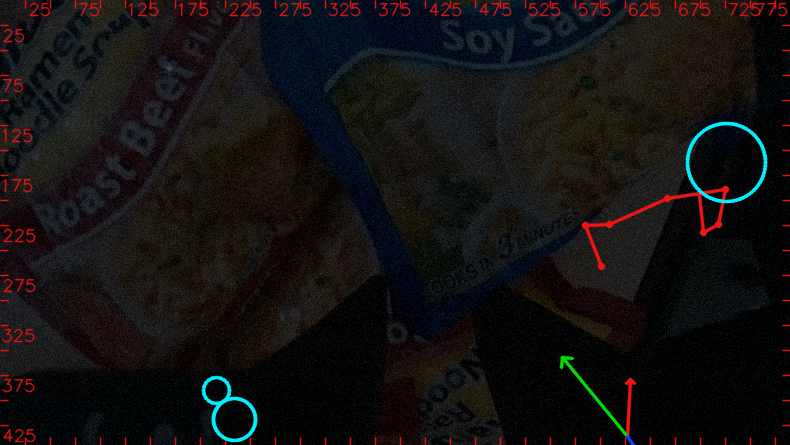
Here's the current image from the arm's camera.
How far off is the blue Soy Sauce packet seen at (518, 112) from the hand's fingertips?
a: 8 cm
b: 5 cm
b
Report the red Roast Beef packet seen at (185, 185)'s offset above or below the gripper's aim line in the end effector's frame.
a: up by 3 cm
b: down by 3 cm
a
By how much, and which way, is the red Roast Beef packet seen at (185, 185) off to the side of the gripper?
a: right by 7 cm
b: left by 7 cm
b
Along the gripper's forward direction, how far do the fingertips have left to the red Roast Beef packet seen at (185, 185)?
1 cm
